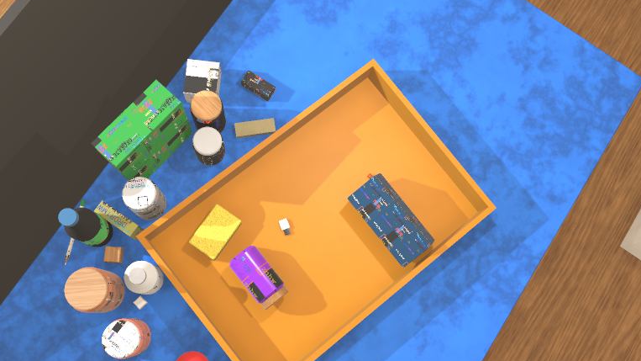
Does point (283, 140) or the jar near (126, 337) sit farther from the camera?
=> Point (283, 140).
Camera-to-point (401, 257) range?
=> 1.40 m.
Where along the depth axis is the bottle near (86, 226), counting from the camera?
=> 1.27 m.
